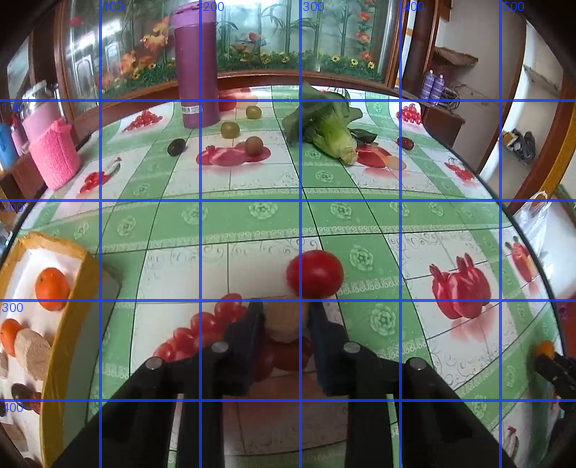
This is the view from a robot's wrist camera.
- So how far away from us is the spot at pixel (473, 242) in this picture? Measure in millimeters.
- Roughly 183 mm.
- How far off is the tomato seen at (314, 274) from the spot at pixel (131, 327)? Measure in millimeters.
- Approximately 122 mm.
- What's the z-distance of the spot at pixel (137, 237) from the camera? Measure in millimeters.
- It's about 156 mm away.
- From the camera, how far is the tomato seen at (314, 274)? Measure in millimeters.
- About 119 mm.
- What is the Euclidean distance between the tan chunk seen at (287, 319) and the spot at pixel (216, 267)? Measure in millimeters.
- My estimate is 63 mm.
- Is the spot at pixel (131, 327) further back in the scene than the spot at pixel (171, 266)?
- No.
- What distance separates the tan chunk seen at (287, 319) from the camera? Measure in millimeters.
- Close to 112 mm.
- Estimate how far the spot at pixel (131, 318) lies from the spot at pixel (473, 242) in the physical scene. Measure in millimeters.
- Just about 326 mm.
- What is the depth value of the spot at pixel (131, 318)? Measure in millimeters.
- It's about 116 mm away.
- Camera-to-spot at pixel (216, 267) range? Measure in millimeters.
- Depth: 145 mm.
